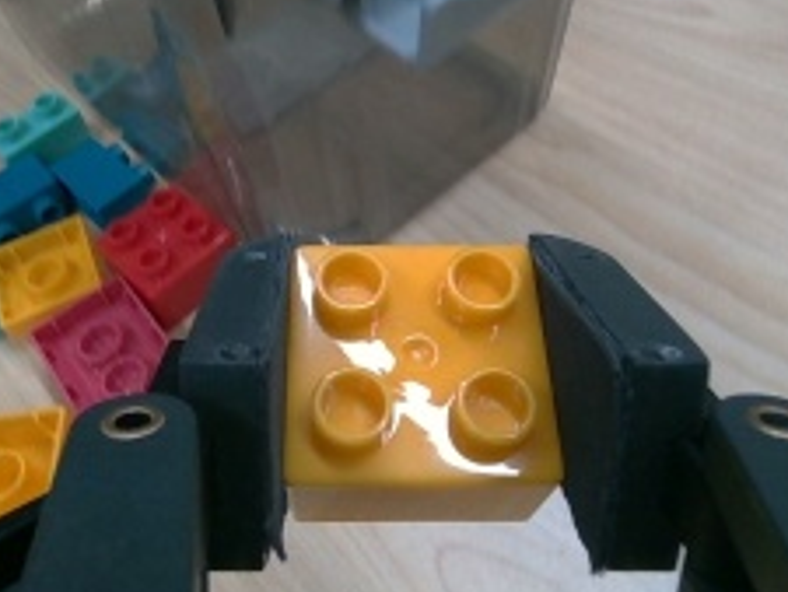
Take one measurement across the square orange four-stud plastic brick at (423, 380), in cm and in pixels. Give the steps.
Real size ~ 3.3 cm
Edge pixels: (423, 246), (423, 520)
Size in the image = 520 - 246 = 274 px
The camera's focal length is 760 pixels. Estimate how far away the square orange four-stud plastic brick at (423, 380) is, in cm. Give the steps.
Distance from the camera = focal length * real size / size in the image = 760 * 3.3 / 274 = 9.2 cm
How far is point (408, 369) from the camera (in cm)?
8.8
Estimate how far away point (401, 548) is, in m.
0.19
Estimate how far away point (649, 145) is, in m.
0.26
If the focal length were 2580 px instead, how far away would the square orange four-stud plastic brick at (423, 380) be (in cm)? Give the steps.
Distance from the camera = focal length * real size / size in the image = 2580 * 3.3 / 274 = 31.1 cm
